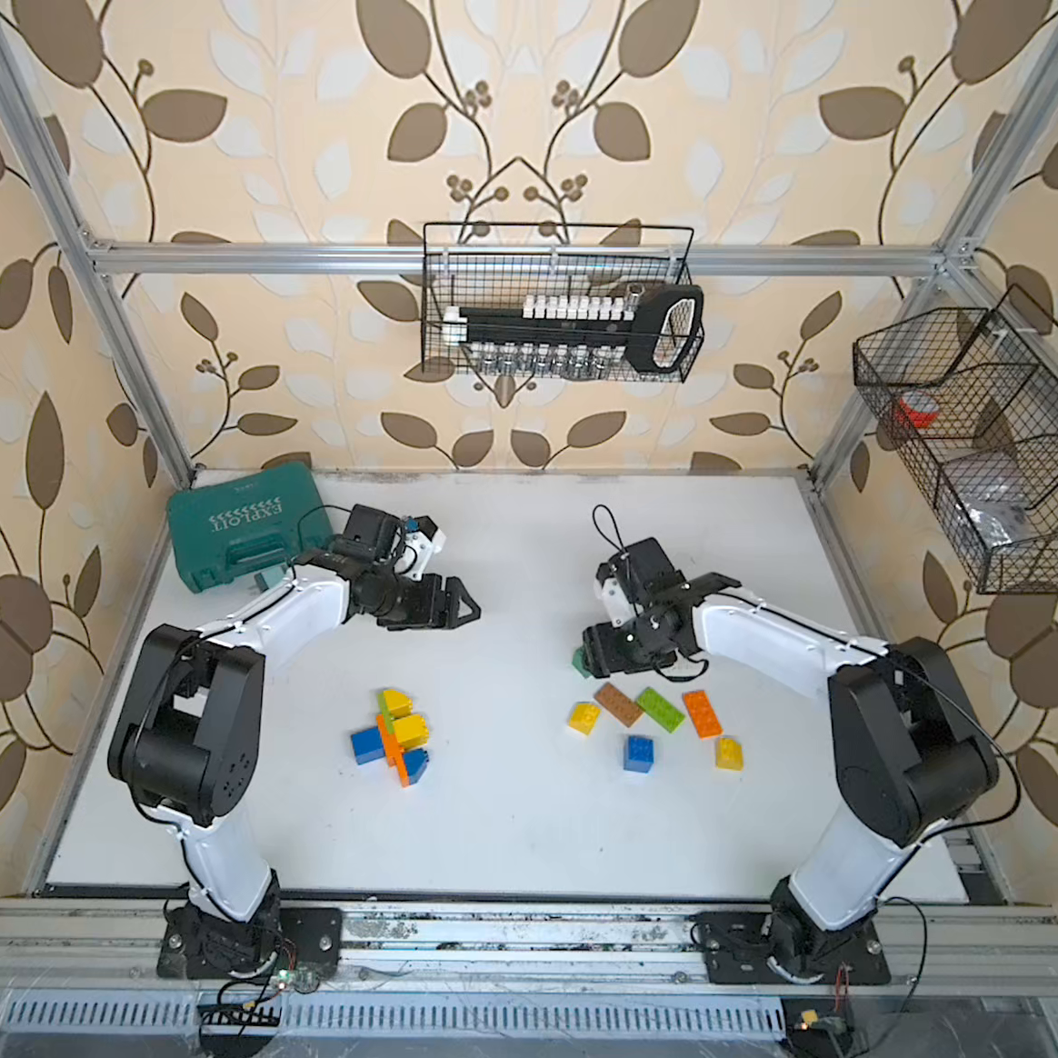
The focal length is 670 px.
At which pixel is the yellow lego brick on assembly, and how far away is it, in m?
(412, 731), 0.896 m
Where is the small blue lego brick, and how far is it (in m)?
(368, 745), 0.887 m
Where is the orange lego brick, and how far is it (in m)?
(395, 753), 0.874 m
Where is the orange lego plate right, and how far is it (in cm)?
(706, 722), 92.2 cm
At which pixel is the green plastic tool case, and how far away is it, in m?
(225, 533), 1.089 m
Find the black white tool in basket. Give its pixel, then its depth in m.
(557, 334), 0.861 m
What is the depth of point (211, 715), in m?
0.488
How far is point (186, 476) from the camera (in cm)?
124.8
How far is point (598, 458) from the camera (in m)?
1.235
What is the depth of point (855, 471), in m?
1.190
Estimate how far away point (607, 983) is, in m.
0.740
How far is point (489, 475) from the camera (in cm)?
123.7
